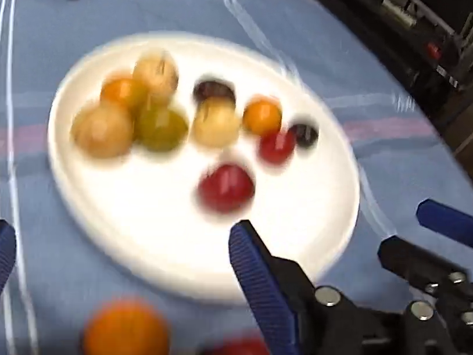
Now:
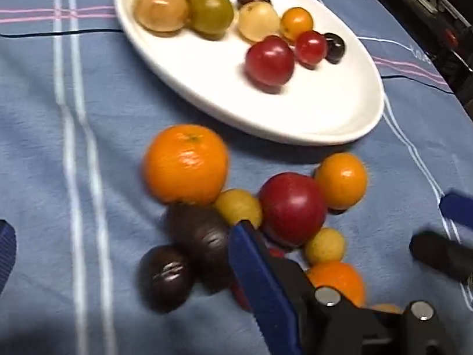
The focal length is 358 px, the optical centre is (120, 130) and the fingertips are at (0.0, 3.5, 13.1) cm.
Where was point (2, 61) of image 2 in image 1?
out of view
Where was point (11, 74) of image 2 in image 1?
out of view
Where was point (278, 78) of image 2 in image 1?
[238, 201]
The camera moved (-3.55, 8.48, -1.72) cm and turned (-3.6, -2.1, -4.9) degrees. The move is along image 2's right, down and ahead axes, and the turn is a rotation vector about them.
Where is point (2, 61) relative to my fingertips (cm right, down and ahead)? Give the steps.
Match in image 1: out of view, so can't triangulate
Depth by eye: about 22.9 cm
Right of the camera: about -8.0 cm
Down from the camera: about -4.6 cm
From the fingertips = (right, down, depth) - fingertips = (-8.0, -4.6, 22.9) - (0.0, 3.5, 13.1) = (-8.0, -8.1, 9.8) cm
Between the fingers? no
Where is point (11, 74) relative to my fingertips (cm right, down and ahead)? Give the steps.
Match in image 1: out of view, so can't triangulate
Depth by eye: about 22.2 cm
Right of the camera: about -7.0 cm
Down from the camera: about -3.6 cm
From the fingertips = (right, down, depth) - fingertips = (-7.0, -3.6, 22.2) - (0.0, 3.5, 13.1) = (-7.0, -7.1, 9.1) cm
Between the fingers? no
